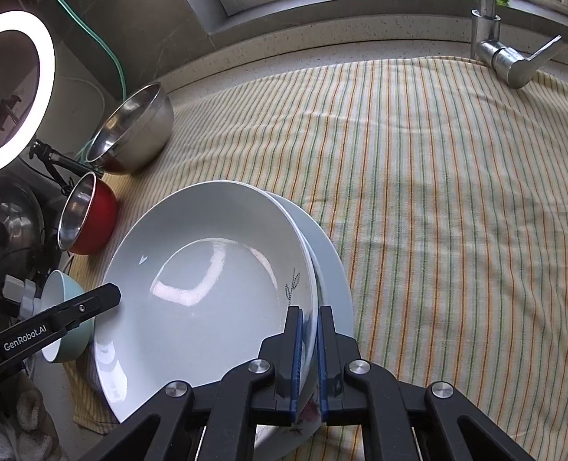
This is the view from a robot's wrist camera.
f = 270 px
Going straight from the spot at pixel (501, 176) to the striped cloth at pixel (459, 203) covers 4.9 centimetres.
Out of the striped cloth at pixel (459, 203) and the spot at pixel (101, 177), closest to the camera is the striped cloth at pixel (459, 203).
The camera is separated from the spot at pixel (468, 97) by 19.7 centimetres.
Of the spot at pixel (501, 176) and the spot at pixel (453, 347), the more distant from the viewpoint is the spot at pixel (501, 176).
As the crow flies, the spot at pixel (206, 186) to the spot at pixel (101, 177) is 35.6 centimetres.
In this image, the depth of the spot at pixel (206, 186) is roughly 18.2 centimetres.
The spot at pixel (377, 288) is at a depth of 15.9 centimetres.
